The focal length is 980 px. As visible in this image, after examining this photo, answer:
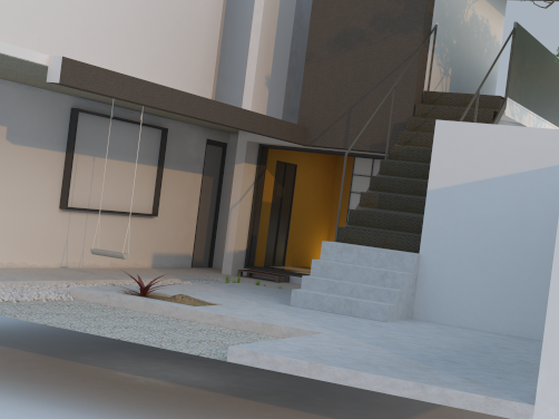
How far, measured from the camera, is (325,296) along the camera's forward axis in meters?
10.6

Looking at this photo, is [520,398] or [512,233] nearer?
[520,398]

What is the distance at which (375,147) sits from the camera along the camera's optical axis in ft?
44.5

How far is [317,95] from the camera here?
1404cm

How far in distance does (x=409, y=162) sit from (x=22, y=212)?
4.80 meters

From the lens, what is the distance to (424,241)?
35.7 feet

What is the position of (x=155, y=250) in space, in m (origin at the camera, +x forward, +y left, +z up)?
(14.60, 1.80, -0.60)

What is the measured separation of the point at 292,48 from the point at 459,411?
930 centimetres

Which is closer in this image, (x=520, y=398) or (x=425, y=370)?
(x=520, y=398)

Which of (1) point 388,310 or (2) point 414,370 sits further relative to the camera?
(1) point 388,310

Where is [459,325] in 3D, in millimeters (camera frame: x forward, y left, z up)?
(10642, -1973, -1277)

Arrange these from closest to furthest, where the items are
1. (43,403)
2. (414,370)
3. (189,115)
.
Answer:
1. (414,370)
2. (43,403)
3. (189,115)

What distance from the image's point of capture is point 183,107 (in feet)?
37.5

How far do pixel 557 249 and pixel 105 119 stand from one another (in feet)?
27.2

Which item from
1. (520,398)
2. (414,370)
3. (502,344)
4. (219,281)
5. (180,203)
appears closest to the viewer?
(520,398)

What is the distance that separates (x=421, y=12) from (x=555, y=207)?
166 inches

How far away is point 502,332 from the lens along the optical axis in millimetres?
10402

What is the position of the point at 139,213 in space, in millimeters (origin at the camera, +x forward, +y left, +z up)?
(14007, 1941, -57)

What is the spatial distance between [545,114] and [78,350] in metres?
8.14

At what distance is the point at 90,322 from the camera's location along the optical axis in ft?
28.2

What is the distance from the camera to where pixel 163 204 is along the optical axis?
14.6 metres

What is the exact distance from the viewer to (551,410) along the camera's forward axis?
20.2 feet

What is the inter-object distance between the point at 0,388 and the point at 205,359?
3059 millimetres
